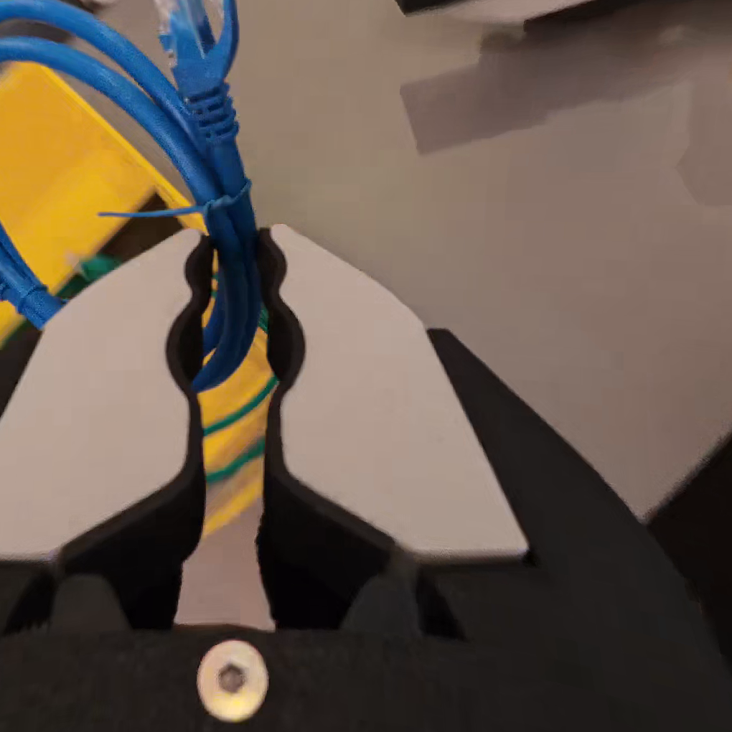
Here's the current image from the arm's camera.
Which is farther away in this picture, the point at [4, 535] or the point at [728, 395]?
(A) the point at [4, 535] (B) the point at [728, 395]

(B) the point at [728, 395]

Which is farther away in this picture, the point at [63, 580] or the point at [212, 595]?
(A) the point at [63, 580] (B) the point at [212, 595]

(B) the point at [212, 595]

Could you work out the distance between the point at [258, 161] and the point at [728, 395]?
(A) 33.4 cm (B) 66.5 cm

(A) 33.4 cm

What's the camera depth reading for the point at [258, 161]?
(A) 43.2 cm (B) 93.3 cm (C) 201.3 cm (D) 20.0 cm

(A) 43.2 cm

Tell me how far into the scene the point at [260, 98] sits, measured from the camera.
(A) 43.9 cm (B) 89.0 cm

(A) 43.9 cm

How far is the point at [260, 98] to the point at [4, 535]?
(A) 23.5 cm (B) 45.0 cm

(B) 45.0 cm

